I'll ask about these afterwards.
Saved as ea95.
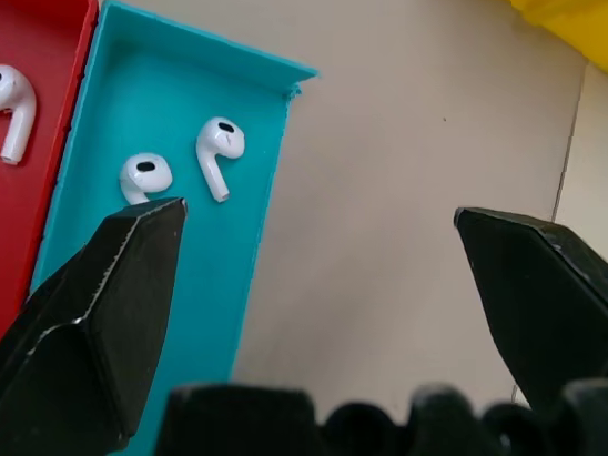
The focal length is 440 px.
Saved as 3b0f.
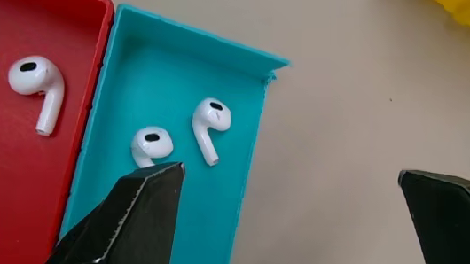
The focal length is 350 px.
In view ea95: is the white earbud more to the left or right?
left
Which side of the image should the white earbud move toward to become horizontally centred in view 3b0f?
right
